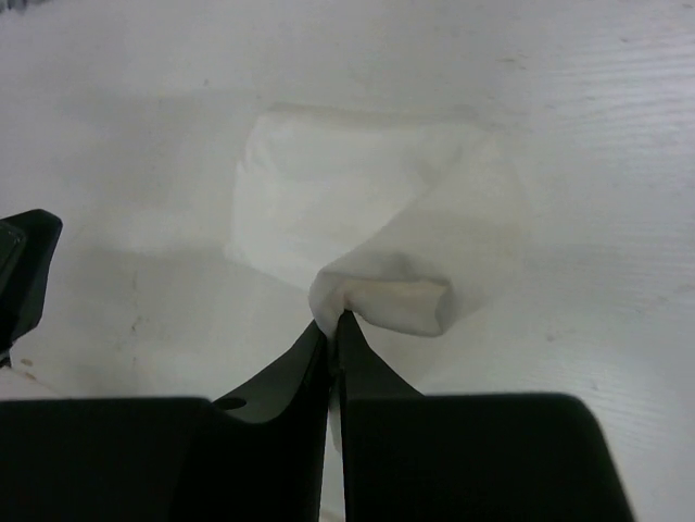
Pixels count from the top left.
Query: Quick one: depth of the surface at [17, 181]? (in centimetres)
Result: 48.9
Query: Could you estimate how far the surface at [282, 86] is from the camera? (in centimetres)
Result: 29.6
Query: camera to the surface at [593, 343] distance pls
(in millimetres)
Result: 228
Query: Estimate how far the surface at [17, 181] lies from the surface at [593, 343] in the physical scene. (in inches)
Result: 23.4
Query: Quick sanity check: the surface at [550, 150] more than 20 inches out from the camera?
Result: No
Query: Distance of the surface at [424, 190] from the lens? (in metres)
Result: 0.259
